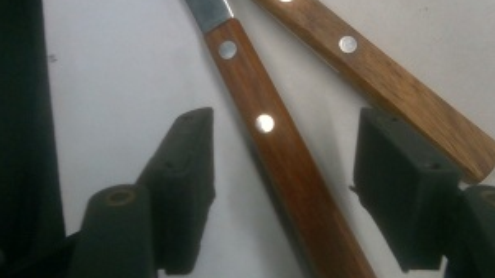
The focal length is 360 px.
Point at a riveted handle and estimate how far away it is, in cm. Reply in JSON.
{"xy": [365, 66], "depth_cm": 11.8}
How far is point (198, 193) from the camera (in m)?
0.076
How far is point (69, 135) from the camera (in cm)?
12.3
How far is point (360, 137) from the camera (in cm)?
9.4
